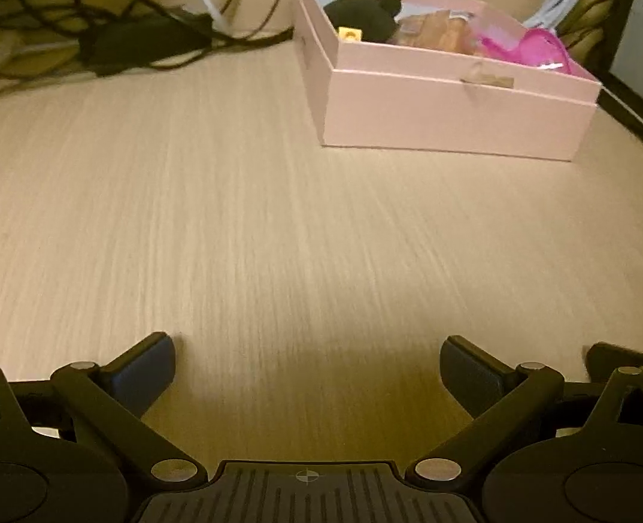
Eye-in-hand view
**Question:** In this picture, how far from the camera is the pink box seen at x=454, y=112? (Unit: millimeters)
**Answer:** 256

**Question:** From this vantage point, how far off is the surface at x=627, y=401? (Unit: millimeters)
**Answer:** 77

**Question:** Next, the distance between the power brick seen at x=143, y=41 and the pink box seen at x=454, y=112. (Unit: millimeters)
**Answer:** 246

**Question:** Which one is farther, camera-wise: the black soft toy seen at x=364, y=14 or the surface at x=454, y=227?
**Answer:** black soft toy seen at x=364, y=14

